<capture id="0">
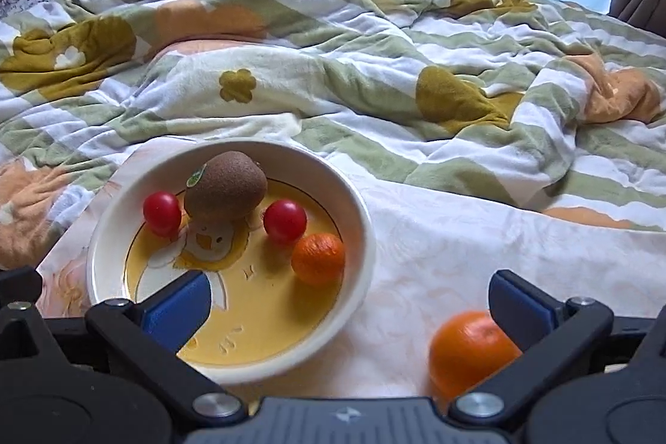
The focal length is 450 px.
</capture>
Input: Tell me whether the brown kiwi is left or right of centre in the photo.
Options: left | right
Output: left
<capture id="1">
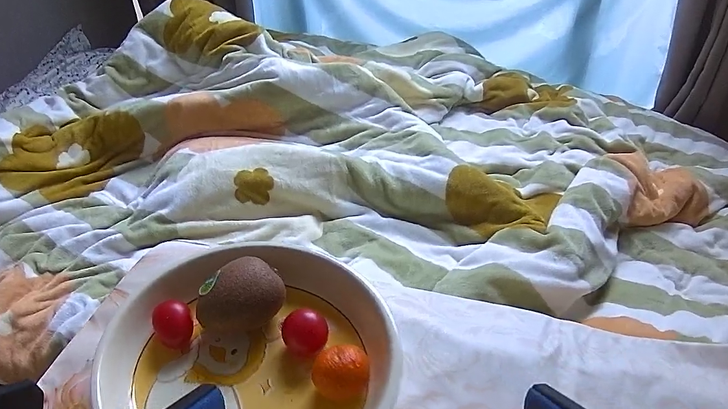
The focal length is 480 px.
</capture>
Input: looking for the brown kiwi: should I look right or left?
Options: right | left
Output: left
